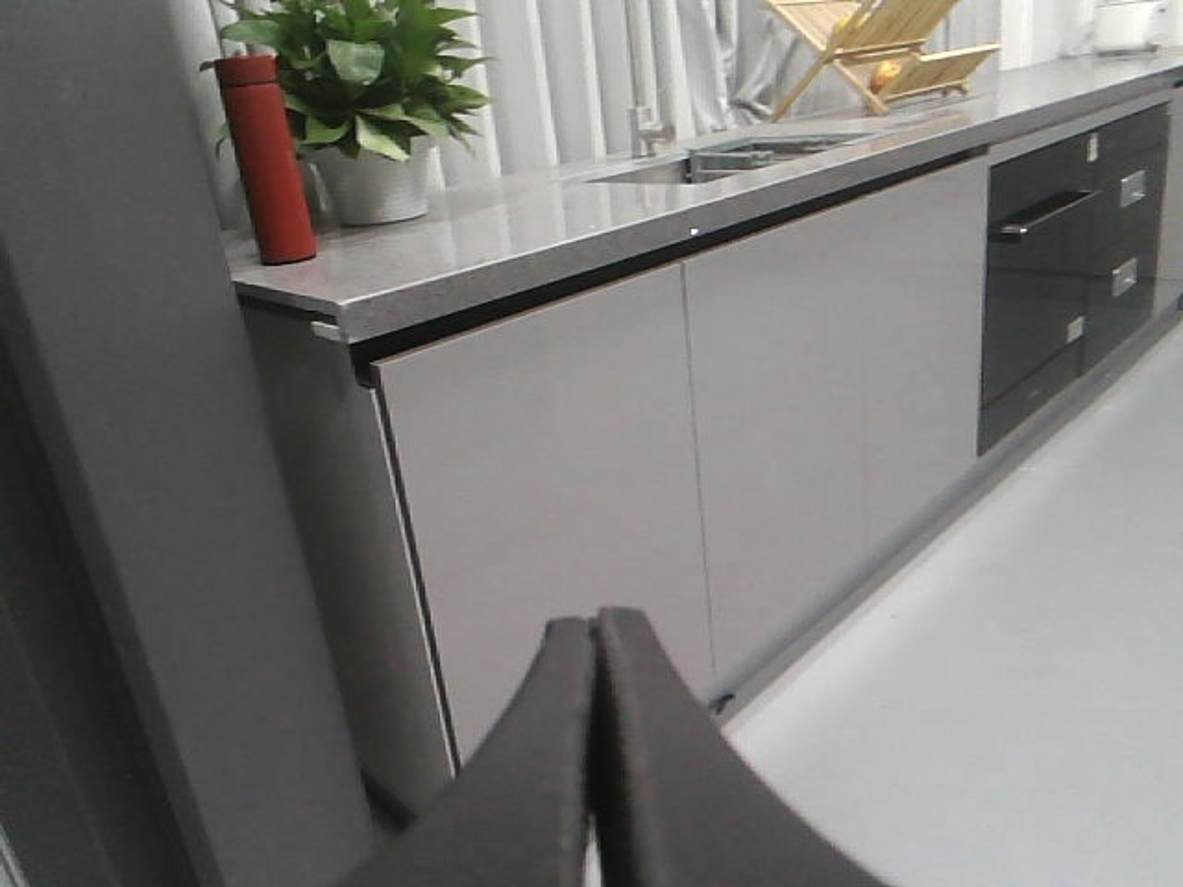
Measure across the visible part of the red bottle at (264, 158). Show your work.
Physical size ≈ 6.6 cm
Edge pixels: (238, 165), (294, 152)
Size in pixels = √((294 − 238)² + (165 − 152)²) = 57 px
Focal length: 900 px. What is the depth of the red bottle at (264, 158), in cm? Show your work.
Depth = focal length × physical size / size in pixels = 900 × 6.6 / 57 = 104.2 cm
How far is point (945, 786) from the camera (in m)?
1.231
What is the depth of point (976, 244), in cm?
200.2
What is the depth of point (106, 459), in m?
0.704
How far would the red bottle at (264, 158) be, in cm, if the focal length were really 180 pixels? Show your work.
Depth = focal length × physical size / size in pixels = 180 × 6.6 / 57 = 20.8 cm
